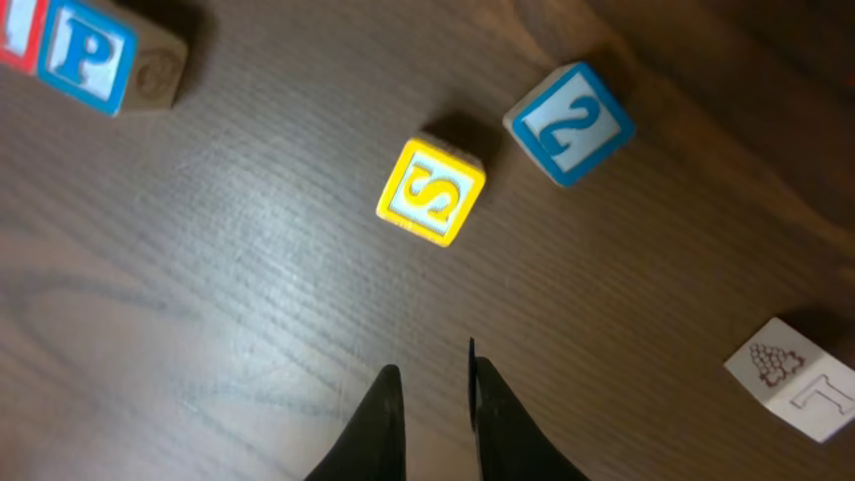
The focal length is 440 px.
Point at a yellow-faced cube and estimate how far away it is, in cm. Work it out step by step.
Pixel: (437, 179)
Endpoints: (413, 231), (451, 150)
Size in pixels = sqrt((451 - 413)**2 + (231 - 150)**2) = 89 px
True size ~ 3.1 cm
Distance = focal length * true size / size in pixels = 440 * 3.1 / 89 = 15.3 cm
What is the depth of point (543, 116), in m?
0.139
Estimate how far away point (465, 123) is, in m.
0.170
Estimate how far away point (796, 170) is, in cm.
16.6
